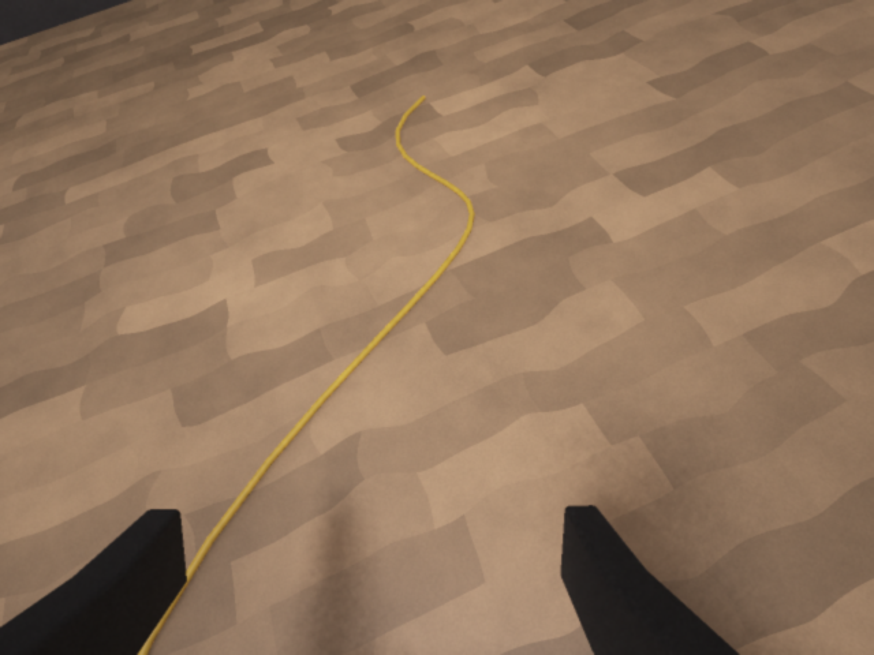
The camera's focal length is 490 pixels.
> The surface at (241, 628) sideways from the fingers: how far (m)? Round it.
Left: 0.06 metres.
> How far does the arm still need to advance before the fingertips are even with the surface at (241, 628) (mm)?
Approximately 54 millimetres.
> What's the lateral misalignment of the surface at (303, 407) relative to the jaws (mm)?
Left: 44 millimetres.
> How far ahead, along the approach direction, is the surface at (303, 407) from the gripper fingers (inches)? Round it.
Approximately 5 inches.
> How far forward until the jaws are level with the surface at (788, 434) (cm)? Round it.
Approximately 7 centimetres.
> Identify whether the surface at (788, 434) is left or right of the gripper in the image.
Right.
